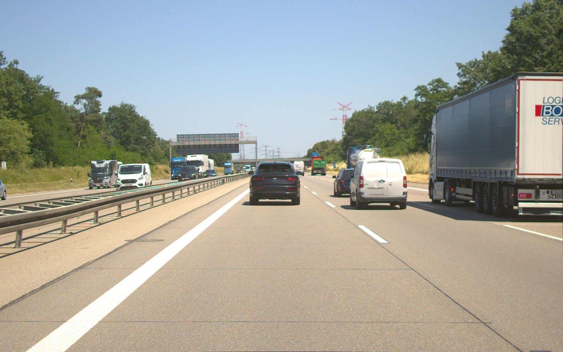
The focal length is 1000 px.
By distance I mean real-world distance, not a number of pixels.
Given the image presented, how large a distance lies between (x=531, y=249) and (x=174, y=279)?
798cm

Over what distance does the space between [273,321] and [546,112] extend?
58.7ft

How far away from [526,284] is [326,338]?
16.8 ft

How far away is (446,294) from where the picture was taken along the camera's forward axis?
12.2 m

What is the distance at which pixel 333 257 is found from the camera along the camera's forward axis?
16.8 m

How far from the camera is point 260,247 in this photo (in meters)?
18.9

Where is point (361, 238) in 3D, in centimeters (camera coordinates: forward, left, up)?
(2145, -175, -141)

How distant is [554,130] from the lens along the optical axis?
2624 centimetres

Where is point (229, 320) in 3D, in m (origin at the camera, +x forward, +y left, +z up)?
(9.97, 0.50, -1.46)

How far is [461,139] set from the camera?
36725mm

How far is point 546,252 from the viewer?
17991 millimetres

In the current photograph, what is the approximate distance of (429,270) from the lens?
15.0 metres

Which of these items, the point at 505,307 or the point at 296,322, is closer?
the point at 296,322

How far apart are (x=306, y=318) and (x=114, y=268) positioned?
18.0 feet

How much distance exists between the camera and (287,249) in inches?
730

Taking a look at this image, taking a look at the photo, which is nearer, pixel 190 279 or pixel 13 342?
pixel 13 342

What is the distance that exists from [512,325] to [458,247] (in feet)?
30.4

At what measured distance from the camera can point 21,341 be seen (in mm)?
8752

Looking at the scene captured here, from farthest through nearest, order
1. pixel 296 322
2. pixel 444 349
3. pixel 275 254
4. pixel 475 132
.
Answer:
pixel 475 132 → pixel 275 254 → pixel 296 322 → pixel 444 349

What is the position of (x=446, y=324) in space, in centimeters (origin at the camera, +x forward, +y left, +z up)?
(979, -162, -148)

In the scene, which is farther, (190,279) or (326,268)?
(326,268)

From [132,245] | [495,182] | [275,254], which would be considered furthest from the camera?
[495,182]

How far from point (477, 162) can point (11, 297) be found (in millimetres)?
24420
